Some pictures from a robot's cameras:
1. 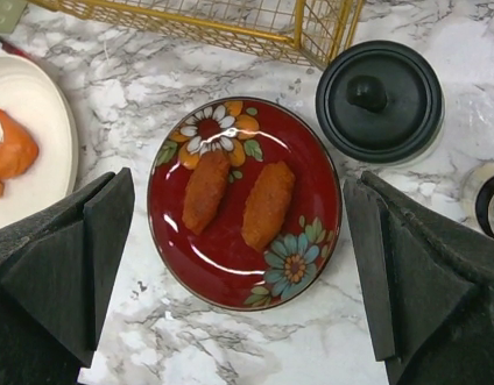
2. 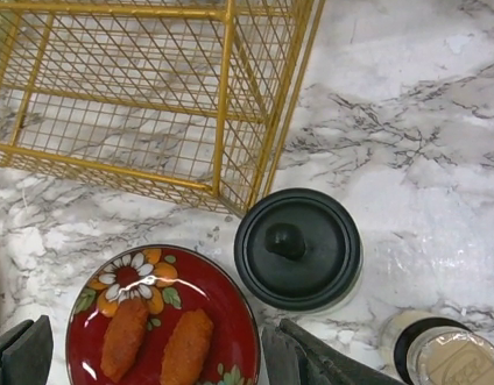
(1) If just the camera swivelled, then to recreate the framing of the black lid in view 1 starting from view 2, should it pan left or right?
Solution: Left
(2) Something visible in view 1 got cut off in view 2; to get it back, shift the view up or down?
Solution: Down
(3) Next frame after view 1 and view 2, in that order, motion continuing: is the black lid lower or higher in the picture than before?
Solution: Lower
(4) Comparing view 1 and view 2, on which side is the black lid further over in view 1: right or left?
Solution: Right
